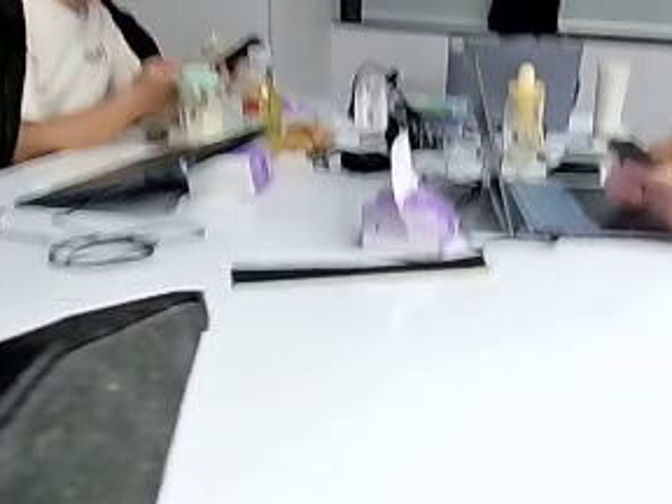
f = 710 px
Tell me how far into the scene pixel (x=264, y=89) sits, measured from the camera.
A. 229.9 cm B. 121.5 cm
B.
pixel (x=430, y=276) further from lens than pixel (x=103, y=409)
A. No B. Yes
B.
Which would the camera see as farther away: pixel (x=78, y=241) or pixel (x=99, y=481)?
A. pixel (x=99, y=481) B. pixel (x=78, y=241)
B.
